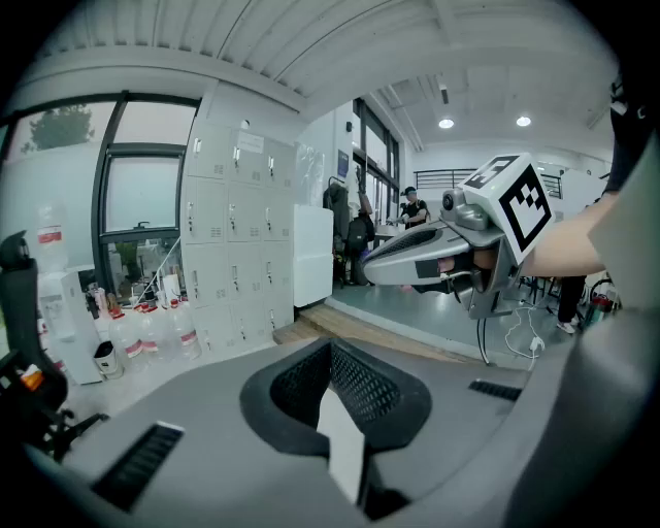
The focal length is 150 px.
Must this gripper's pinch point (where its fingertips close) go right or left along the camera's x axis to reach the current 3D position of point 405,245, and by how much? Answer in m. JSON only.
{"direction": "right", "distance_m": 0.084}

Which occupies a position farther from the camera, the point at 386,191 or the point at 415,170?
the point at 415,170

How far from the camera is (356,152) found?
319.5 cm

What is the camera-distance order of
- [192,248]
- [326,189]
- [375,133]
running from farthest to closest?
[375,133]
[326,189]
[192,248]

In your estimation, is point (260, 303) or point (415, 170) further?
point (415, 170)

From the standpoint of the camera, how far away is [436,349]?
1061 millimetres

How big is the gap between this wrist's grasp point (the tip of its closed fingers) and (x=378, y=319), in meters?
1.524

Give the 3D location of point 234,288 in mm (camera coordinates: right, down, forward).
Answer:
(-762, 202, 1135)

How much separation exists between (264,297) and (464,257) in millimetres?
1460

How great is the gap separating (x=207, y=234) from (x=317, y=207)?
104.8 cm

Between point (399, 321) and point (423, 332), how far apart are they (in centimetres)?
25.5

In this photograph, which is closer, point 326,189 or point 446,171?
point 326,189

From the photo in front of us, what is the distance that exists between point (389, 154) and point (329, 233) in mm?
5088

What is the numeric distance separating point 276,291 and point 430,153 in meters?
8.277

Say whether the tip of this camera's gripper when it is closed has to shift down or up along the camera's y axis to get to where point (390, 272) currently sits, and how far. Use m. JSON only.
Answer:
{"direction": "up", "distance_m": 0.044}

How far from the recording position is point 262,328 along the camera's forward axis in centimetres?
136.7

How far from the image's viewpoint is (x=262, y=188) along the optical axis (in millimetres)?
1173

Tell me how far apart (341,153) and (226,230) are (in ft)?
8.024

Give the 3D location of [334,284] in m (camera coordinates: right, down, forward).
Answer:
(0.081, 0.329, 2.425)

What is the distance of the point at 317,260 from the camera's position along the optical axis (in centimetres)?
168.6

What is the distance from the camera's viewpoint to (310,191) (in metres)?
1.635

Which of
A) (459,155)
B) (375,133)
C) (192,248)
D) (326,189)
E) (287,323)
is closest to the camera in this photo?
(192,248)

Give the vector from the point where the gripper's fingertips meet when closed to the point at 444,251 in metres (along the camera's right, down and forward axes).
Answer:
(0.093, -0.064, 0.009)

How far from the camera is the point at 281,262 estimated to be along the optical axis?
1.433m

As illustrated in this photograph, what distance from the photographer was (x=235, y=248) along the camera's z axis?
1100 mm

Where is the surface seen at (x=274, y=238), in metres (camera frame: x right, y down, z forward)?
(-0.489, -0.220, 1.346)

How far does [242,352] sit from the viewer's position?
4.044 ft
